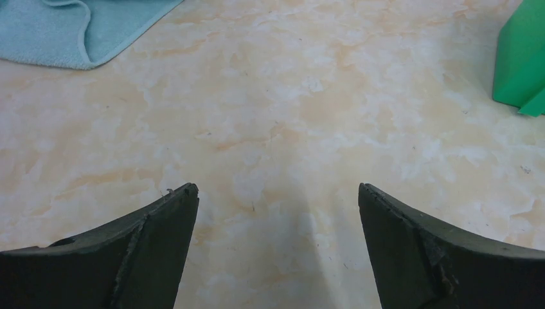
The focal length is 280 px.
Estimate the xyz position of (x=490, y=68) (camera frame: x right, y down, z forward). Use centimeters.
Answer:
(20.6, -8.3, 26.5)

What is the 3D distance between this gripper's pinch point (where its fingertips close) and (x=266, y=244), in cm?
6.1

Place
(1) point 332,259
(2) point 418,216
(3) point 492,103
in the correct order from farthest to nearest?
(3) point 492,103 > (1) point 332,259 > (2) point 418,216

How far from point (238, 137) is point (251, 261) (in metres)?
0.101

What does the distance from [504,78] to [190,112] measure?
27.5 cm

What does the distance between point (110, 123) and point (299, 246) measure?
7.75 inches

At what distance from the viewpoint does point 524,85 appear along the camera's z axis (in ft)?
0.726

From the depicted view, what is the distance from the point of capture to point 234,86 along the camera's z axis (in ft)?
0.866

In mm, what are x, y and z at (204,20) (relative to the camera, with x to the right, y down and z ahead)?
(-84, -153, 316)

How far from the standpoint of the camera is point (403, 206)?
0.109m

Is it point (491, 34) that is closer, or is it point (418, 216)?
point (418, 216)

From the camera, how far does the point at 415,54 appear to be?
0.277m

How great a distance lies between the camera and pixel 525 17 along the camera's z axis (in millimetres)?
241

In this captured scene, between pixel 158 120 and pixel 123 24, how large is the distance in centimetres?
14.9

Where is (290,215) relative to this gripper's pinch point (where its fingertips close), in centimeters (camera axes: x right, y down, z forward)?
(0.9, 2.5, 5.2)

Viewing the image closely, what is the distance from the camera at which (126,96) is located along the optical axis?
264 millimetres

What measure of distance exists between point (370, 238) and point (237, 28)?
10.53 inches

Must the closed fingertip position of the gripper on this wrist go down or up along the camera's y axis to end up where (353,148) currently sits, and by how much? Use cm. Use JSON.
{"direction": "up", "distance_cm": 2.4}

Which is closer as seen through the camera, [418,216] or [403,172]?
[418,216]

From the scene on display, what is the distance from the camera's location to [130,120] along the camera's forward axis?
249 millimetres

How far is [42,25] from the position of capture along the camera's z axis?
0.984 ft

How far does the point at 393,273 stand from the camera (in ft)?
0.341

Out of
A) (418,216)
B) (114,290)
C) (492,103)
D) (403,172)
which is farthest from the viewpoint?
(492,103)

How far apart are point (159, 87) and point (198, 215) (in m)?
0.139

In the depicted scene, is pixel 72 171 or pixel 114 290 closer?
pixel 114 290

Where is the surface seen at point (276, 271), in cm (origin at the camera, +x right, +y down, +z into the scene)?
(0.0, 7.8, 18.3)

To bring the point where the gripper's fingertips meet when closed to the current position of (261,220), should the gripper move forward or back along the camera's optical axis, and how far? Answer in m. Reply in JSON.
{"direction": "forward", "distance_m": 0.051}
